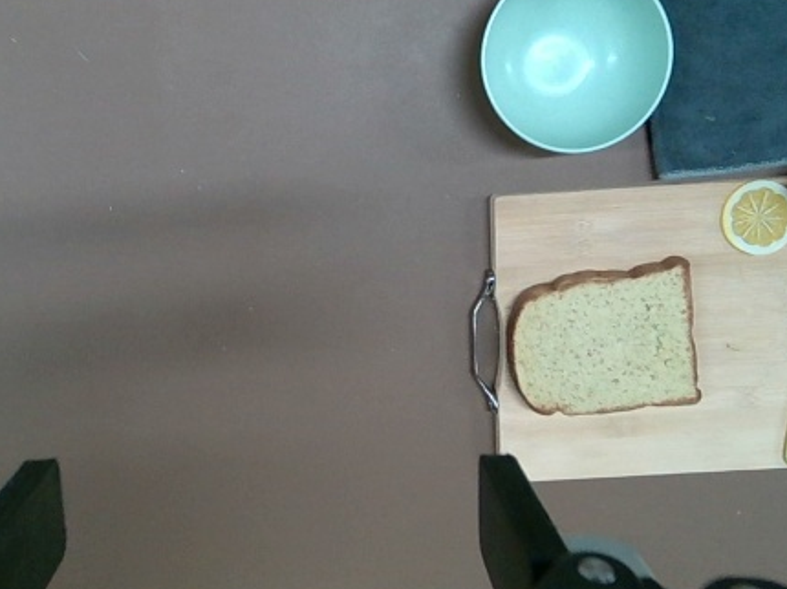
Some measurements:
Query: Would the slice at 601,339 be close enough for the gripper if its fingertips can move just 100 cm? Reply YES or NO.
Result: YES
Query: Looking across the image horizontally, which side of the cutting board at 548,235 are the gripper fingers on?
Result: left
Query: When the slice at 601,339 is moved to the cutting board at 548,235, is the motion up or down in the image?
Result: up
